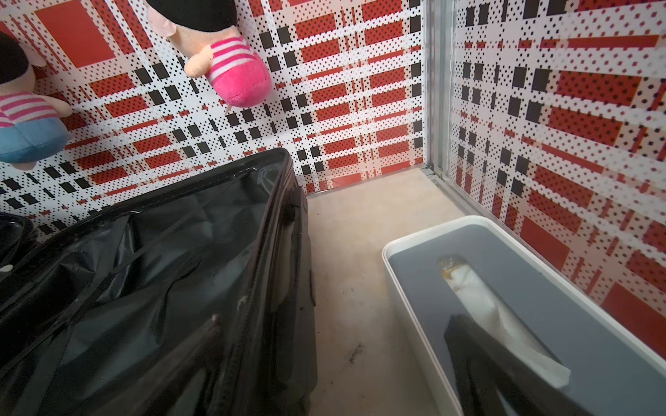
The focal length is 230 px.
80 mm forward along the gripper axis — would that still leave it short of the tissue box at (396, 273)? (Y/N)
Y

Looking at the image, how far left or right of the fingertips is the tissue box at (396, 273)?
67 mm to the right, roughly.

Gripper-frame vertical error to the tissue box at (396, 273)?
You'd move 81 mm down.

